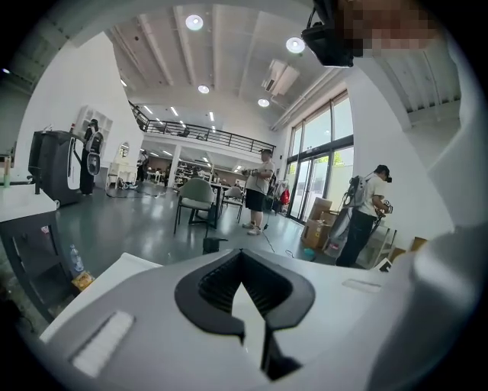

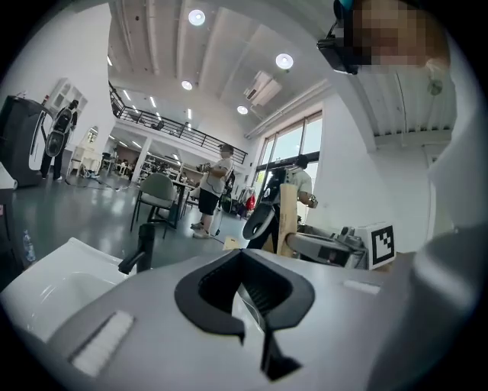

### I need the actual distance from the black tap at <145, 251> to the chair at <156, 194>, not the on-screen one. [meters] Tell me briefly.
Close to 1.18 m.

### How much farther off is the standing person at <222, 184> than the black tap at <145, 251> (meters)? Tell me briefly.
Roughly 1.73 m.

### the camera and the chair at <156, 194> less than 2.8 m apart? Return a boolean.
true

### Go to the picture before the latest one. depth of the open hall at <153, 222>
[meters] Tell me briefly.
The depth is 1.52 m.

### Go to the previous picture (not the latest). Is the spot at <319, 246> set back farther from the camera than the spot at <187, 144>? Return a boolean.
false

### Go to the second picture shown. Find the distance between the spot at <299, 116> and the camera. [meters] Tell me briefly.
3.81 m from the camera.

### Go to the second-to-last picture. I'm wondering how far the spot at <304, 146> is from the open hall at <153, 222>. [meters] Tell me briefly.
approx 5.49 m

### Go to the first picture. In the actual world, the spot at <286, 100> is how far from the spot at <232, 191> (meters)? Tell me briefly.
The distance is about 5.41 m.

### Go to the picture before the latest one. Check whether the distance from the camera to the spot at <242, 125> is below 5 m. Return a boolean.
false

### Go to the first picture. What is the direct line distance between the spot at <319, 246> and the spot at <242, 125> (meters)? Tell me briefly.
approx 6.74 m

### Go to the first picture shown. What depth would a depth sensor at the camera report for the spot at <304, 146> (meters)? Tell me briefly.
Estimated at 4.31 m.

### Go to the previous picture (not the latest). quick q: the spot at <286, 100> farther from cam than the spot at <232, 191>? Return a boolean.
true

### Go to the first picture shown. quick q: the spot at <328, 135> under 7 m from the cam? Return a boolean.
true

